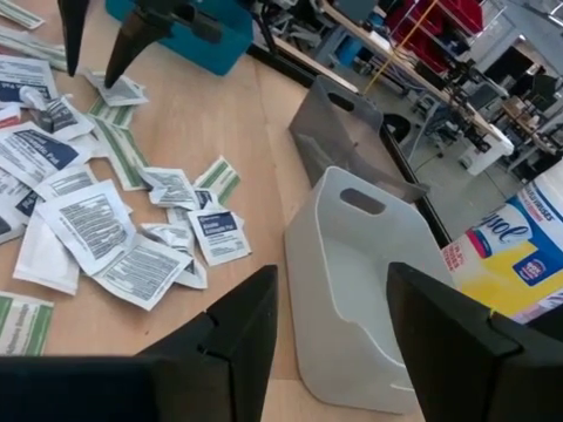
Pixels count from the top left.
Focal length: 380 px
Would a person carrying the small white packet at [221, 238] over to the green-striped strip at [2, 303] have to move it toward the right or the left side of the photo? Left
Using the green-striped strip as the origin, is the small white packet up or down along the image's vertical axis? Up
